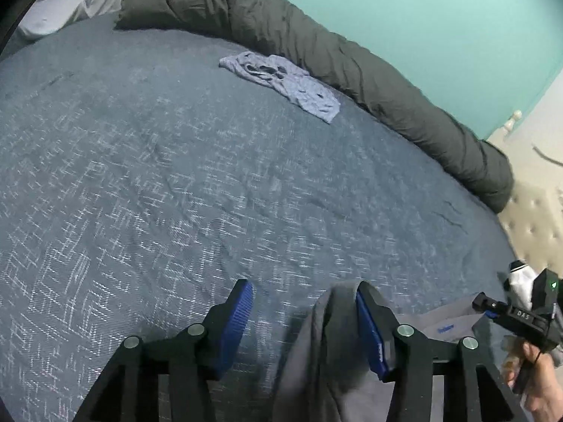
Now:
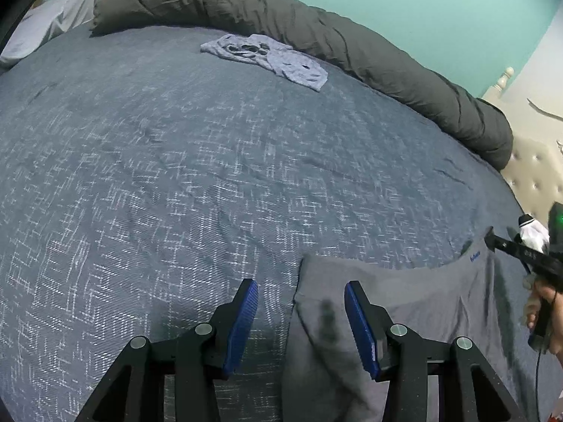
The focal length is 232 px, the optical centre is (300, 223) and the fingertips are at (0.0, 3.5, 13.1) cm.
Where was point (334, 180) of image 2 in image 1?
[335, 221]
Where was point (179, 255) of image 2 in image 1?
[179, 285]
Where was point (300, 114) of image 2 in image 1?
[309, 148]
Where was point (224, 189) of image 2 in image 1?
[228, 223]
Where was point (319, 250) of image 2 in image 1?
[313, 293]
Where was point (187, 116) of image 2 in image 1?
[198, 138]
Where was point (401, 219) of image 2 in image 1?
[394, 264]
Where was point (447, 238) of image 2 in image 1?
[437, 284]
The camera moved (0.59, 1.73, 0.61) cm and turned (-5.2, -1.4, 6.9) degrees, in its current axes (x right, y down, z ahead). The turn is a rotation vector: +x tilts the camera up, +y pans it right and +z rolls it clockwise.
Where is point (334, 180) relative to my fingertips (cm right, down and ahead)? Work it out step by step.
Same point in image 1: (335, 221)
Lens distortion: too large to triangulate
Estimated depth: about 24.7 cm
Right of the camera = (x - centre x) * depth / focal length = (334 - 300) * 24.7 / 232 = 3.6 cm
Down from the camera = (y - centre y) * depth / focal length = (180 - 223) * 24.7 / 232 = -4.6 cm
From the fingertips = (right, down, depth) - fingertips = (3.6, -4.6, 24.7) - (0.0, 3.5, 13.1) = (3.6, -8.1, 11.6) cm
Would the fingertips close on that exact spot? no
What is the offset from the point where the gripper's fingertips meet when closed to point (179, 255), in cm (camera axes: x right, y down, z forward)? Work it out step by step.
Same point in image 1: (179, 285)
Lens distortion: too large to triangulate
Estimated depth: about 13.3 cm
Right of the camera: about -7.7 cm
Down from the camera: about 2.0 cm
From the fingertips = (right, down, depth) - fingertips = (-7.7, 2.0, 13.3) - (0.0, 3.5, 13.1) = (-7.7, -1.5, 0.2) cm
Would the fingertips close on that exact spot? no
